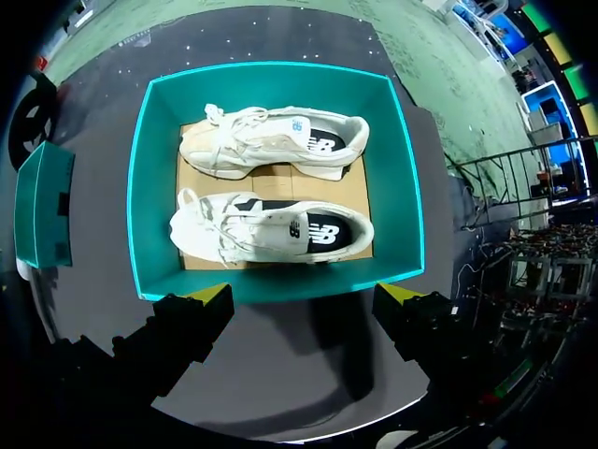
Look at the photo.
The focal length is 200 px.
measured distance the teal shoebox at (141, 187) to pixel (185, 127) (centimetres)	18
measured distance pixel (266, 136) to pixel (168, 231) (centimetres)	21
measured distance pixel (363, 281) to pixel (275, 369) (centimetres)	29
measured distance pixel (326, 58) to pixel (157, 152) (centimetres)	161
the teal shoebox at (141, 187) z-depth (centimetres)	19
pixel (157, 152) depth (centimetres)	23
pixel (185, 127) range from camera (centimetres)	30
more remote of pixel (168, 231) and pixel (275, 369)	pixel (275, 369)
